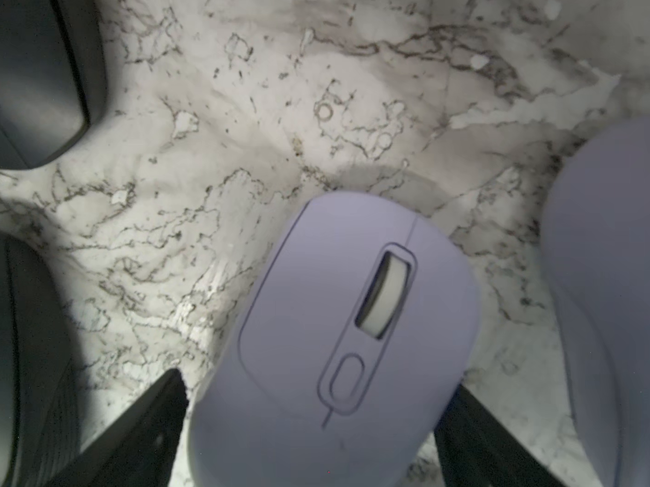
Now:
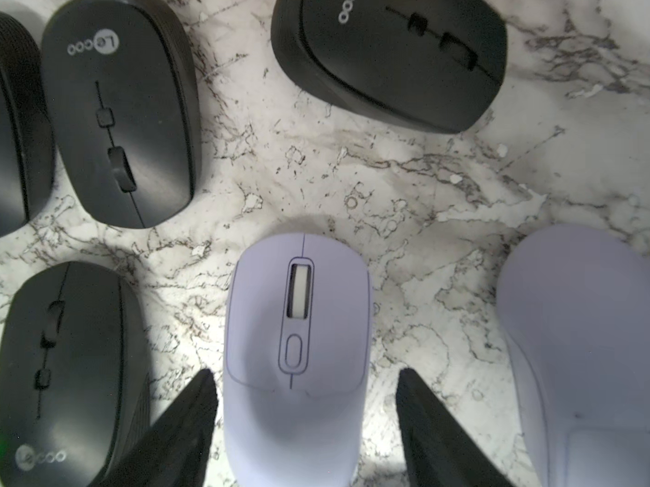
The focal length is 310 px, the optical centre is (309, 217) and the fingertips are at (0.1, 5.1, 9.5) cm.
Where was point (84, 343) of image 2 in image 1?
out of view
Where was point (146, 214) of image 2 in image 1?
[24, 145]
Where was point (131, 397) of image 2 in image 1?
[41, 393]
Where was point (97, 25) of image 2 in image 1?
out of view
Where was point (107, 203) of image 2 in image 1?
out of view
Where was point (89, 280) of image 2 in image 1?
out of view
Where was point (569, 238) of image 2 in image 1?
out of view
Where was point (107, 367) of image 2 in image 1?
out of view
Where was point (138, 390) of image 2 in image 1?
[53, 383]
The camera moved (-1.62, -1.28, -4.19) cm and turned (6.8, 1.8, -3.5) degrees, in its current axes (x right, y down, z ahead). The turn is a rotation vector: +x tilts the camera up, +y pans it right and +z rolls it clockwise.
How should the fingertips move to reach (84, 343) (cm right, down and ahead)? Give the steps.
Match in image 1: out of view, so can't triangulate
Depth ≈ 12.7 cm
Right of the camera ≈ -9.3 cm
Down from the camera ≈ 4.9 cm
From the fingertips = (right, down, depth) − fingertips = (-9.3, 4.9, 12.7) − (0.1, 5.1, 9.5) = (-9.4, -0.2, 3.2) cm
Would the fingertips close on that exact spot? no
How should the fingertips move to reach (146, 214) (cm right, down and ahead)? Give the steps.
Match in image 1: (24, 145)
Lens distortion: small
Corrected for the turn = (24, 145) rotated by (-6.8, -1.8, 3.5) degrees = (17, 164)
Disparity in x = 17 − 146 = -129 px
Pixels from centre = 17 − 309 = -292 px
Depth = (focal length × move right − pixels from centre × move ahead) / disparity = (310 × (-1.62) − (-292) × (-4.19)) / (-129) = (-502.2 − 1223.48) / (-129) = -1725.68 / (-129) = 13.4 cm
Right of the camera = (x − centre x) × depth / focal length = (146 − 309) × 13.4 / 310 = -7.0 cm
Down from the camera = (y − centre y) × depth / focal length = (214 − 217) × 13.4 / 310 = -0.1 cm
From the fingertips = (right, down, depth) − fingertips = (-7.0, -0.1, 13.4) − (0.1, 5.1, 9.5) = (-7.1, -5.2, 3.9) cm
Would the fingertips close on that exact spot? no
